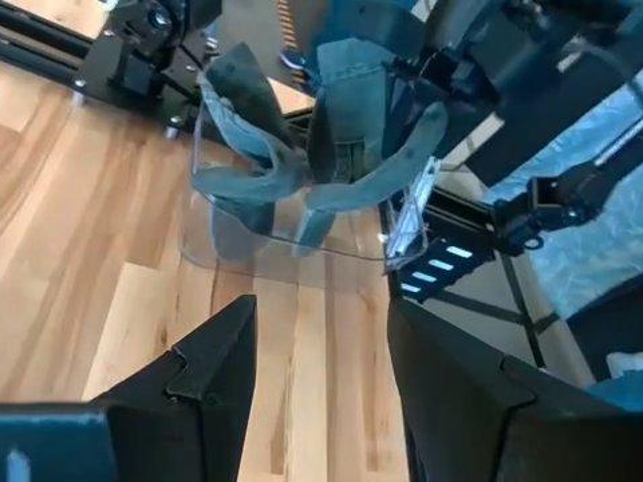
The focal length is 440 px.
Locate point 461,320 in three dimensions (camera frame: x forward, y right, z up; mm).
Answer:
(1962, 618, -354)

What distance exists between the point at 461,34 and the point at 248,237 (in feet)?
0.860

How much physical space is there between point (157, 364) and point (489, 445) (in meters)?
0.052

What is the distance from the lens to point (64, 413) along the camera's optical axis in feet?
0.110

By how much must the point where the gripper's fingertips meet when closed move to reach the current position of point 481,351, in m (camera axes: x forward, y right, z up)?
(-0.032, 0.025, 0.001)

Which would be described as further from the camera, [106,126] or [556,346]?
[556,346]

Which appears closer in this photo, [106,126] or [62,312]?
[62,312]

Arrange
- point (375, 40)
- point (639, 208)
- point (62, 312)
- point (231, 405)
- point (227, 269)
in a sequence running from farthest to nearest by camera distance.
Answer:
1. point (639, 208)
2. point (227, 269)
3. point (62, 312)
4. point (375, 40)
5. point (231, 405)

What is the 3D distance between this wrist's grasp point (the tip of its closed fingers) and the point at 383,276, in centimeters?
47.3

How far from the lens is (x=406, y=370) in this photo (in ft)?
0.310

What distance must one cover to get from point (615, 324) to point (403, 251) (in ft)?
6.239

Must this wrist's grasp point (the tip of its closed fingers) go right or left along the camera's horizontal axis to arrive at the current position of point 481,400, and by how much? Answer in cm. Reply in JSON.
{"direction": "right", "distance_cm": 2.1}

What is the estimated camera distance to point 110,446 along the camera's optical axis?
0.034m

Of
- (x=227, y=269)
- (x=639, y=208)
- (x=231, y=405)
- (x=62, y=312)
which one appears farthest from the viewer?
(x=639, y=208)

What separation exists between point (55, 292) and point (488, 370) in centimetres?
38.2

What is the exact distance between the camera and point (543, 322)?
2.279 metres

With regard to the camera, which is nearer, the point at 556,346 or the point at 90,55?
the point at 90,55

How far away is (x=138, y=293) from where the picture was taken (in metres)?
0.394

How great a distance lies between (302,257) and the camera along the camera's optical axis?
0.517 m

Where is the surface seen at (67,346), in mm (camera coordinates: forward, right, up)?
(339, -207, -86)

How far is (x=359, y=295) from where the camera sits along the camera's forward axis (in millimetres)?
536

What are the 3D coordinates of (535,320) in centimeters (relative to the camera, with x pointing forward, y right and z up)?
(226.1, 108.2, -40.6)

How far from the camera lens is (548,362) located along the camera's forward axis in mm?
2123

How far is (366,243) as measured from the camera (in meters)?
0.594

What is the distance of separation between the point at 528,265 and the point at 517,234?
1.925 metres

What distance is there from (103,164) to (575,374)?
7.562 feet

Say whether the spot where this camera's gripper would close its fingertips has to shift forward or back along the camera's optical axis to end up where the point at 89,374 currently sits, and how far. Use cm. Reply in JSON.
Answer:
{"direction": "forward", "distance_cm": 22.7}
